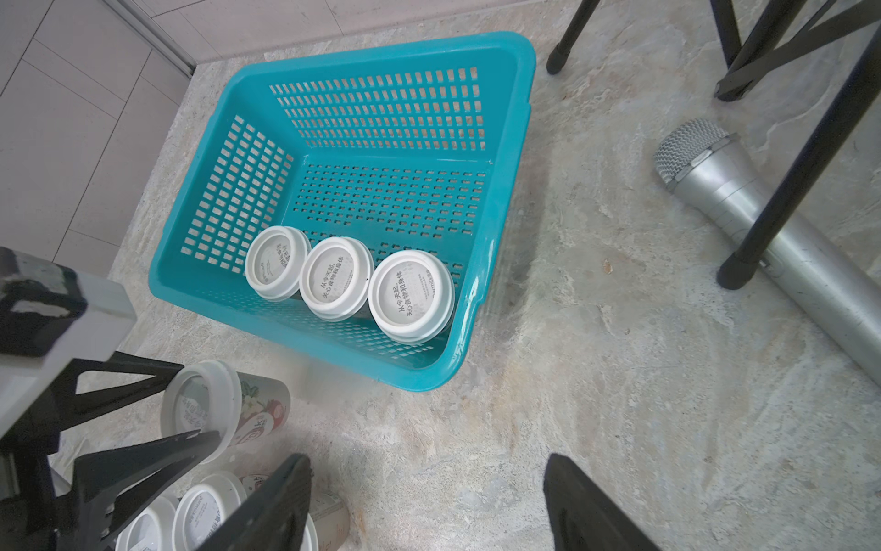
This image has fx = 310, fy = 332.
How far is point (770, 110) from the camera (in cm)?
26.1
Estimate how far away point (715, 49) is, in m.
0.288
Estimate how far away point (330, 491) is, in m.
0.313
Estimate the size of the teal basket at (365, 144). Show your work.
Actual size ≈ 26.2 cm
Edge pixels: (294, 348), (401, 45)
Apparent size = sqrt((401 - 294)^2 + (348 - 45)^2) = 321 px
